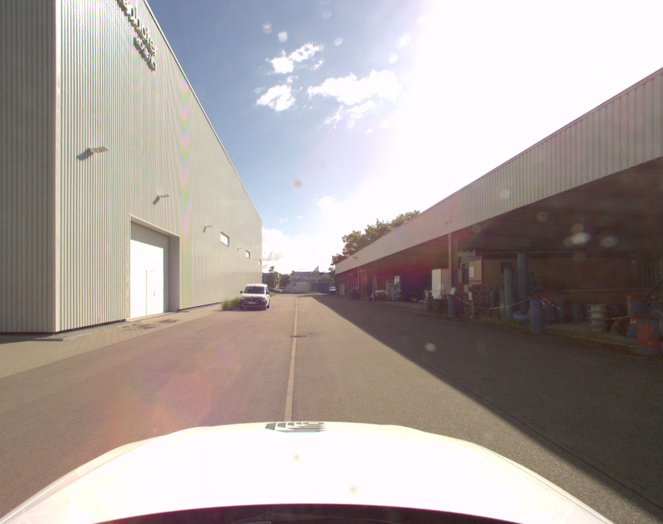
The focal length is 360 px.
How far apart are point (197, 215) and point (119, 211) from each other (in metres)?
11.1

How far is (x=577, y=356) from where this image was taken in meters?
7.63

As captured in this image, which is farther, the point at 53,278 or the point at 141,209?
the point at 141,209

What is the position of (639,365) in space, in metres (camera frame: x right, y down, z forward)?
(5.21, 1.77, 6.76)

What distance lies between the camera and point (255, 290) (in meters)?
25.7

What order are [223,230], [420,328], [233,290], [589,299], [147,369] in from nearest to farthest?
[147,369] < [420,328] < [589,299] < [223,230] < [233,290]

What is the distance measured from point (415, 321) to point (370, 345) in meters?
6.23

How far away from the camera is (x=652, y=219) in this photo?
68.8 ft

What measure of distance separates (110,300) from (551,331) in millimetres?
14447

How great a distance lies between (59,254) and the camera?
9.70m

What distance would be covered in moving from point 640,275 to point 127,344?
24.8 meters

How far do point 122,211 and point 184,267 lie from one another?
26.0ft

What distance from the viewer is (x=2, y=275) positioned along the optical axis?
9347 millimetres

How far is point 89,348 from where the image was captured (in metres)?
7.87

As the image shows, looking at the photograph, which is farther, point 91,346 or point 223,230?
point 223,230

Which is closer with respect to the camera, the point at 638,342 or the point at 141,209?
the point at 638,342

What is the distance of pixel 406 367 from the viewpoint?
22.2 feet

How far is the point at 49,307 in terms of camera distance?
9.40 m

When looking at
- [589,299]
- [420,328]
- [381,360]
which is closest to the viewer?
[381,360]

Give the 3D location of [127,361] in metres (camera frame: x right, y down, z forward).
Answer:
(-4.16, 1.99, 6.79)

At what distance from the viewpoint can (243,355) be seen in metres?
7.96

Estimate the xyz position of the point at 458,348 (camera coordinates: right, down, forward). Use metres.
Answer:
(2.83, 1.96, 8.52)

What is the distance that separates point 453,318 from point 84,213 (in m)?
14.5
